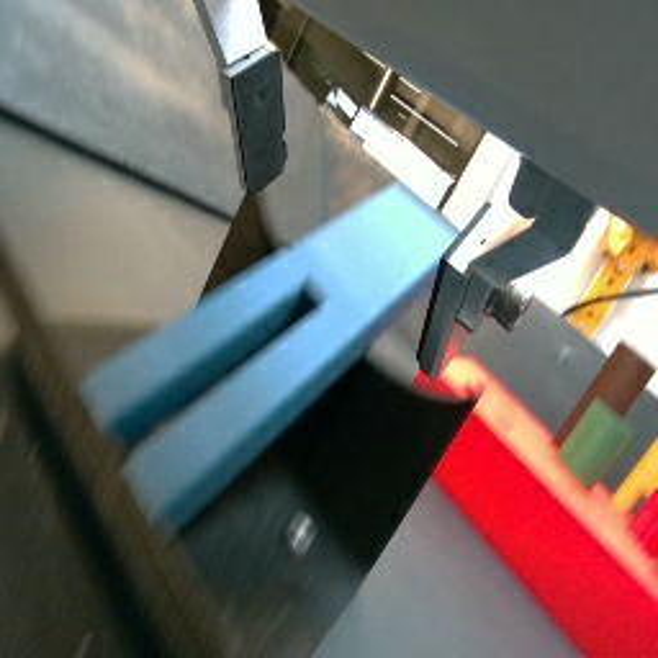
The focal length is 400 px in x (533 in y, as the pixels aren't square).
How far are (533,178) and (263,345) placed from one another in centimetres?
9.0

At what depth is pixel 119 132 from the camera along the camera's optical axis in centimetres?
31.4

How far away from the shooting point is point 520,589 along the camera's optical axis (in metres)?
0.251

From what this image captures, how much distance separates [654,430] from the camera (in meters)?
0.460

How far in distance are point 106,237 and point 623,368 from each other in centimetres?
43.6

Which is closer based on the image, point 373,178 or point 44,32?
point 44,32

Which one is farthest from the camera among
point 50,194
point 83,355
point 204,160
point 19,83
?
point 204,160

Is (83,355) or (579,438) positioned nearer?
(83,355)

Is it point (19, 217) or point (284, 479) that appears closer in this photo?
point (284, 479)

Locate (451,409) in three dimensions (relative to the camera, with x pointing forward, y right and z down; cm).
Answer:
(13.9, 4.5, 2.1)

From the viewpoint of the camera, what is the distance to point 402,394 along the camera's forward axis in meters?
0.147

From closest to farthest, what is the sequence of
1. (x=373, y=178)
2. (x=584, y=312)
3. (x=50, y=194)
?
1. (x=50, y=194)
2. (x=584, y=312)
3. (x=373, y=178)

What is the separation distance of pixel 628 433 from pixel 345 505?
0.281 metres

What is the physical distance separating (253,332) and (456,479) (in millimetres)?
201

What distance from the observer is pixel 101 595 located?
97 mm

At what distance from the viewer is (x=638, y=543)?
1.018 ft

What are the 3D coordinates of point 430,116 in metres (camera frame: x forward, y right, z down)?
(3.015, 0.823, -1.203)

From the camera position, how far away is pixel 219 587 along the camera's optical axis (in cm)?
11.0

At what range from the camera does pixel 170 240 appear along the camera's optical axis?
0.287 meters

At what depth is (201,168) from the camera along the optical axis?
39.2 cm

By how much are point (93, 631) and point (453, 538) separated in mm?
206

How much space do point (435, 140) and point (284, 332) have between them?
316.7 cm

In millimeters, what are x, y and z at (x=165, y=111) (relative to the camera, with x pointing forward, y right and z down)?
(359, -140, -147)
